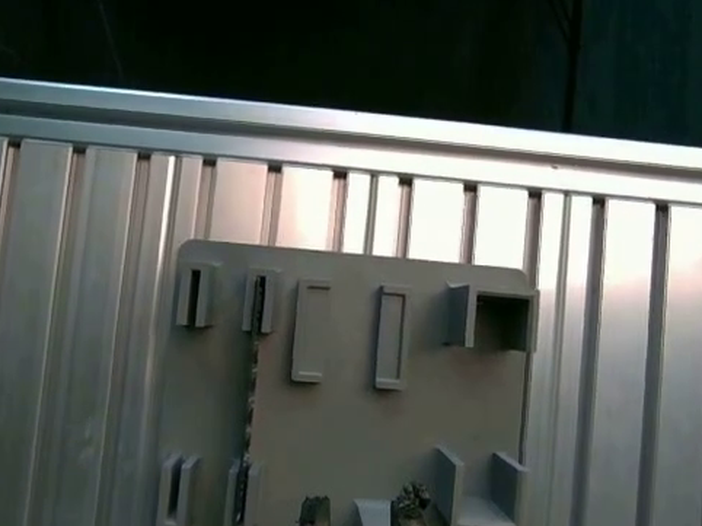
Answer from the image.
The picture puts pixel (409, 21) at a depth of 1.196 metres.
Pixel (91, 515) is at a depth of 0.322 metres.
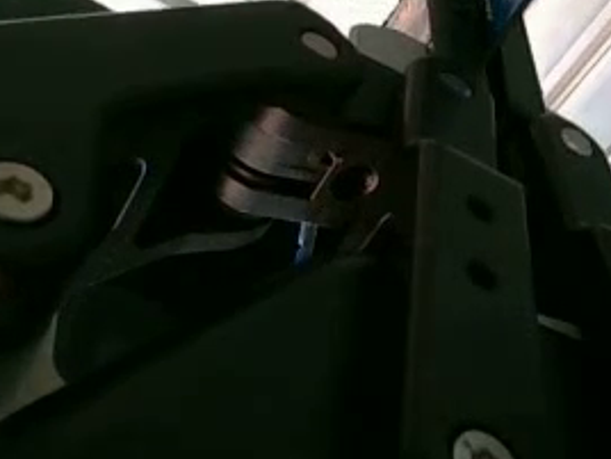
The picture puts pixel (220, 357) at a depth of 0.076 metres.
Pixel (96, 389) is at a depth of 0.070 metres.
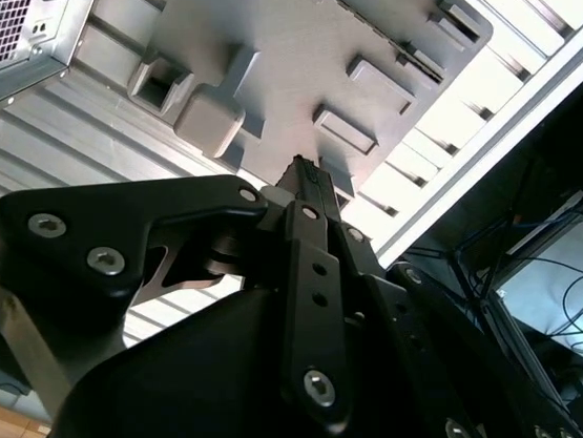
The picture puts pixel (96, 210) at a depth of 0.085 metres.
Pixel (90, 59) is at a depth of 0.330 metres.
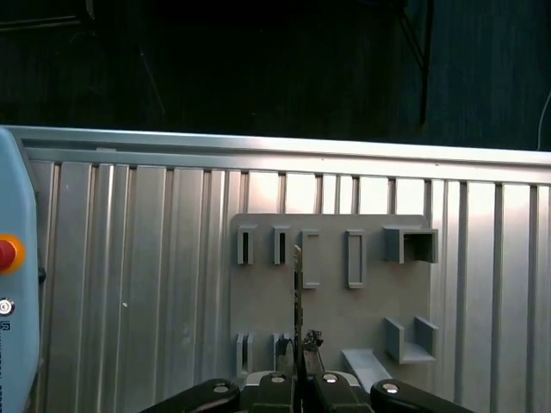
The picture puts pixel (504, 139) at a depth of 1.213 metres.
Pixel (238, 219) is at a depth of 0.354 metres.
